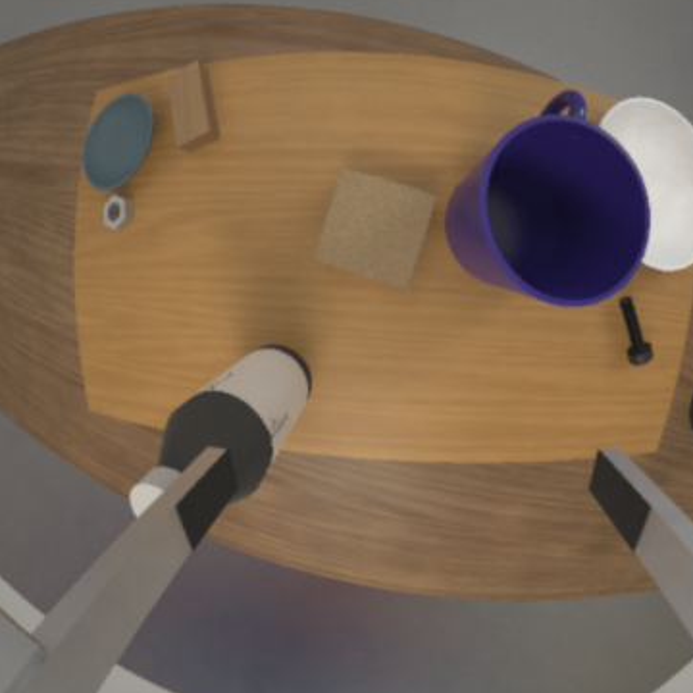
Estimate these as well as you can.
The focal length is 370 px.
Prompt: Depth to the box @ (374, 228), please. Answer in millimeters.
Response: The depth is 219 mm.

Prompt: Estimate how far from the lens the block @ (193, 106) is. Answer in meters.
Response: 0.217 m.

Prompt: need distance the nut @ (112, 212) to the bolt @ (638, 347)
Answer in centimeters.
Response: It comes to 44.6 cm.

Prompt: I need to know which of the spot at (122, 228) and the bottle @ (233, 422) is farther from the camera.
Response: I think the spot at (122, 228).

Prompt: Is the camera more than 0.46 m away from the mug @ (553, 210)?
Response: no

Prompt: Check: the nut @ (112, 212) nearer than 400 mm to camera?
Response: yes

